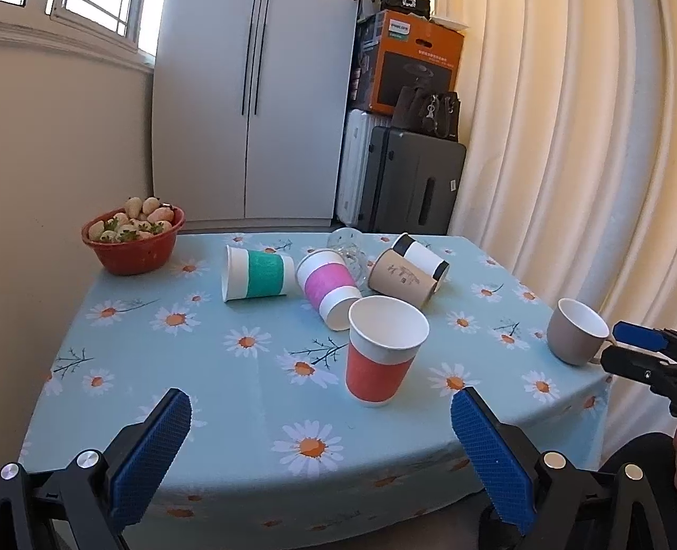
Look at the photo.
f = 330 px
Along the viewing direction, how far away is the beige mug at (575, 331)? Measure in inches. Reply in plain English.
The camera is separated from the beige mug at (575, 331) by 14.4 inches.

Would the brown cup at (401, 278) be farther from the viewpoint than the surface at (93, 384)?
yes

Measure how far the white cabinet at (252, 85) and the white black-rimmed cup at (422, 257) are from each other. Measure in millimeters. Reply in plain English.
The real-world distance between the white cabinet at (252, 85) and the white black-rimmed cup at (422, 257) is approximately 1402 millimeters.

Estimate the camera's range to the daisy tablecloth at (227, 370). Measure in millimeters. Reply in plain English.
Looking through the camera, the daisy tablecloth at (227, 370) is about 321 millimeters away.

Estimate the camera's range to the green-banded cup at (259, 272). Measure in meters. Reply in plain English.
From the viewpoint of this photo, the green-banded cup at (259, 272) is 0.413 meters away.

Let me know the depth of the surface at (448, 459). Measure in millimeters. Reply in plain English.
From the viewpoint of this photo, the surface at (448, 459) is 286 millimeters away.

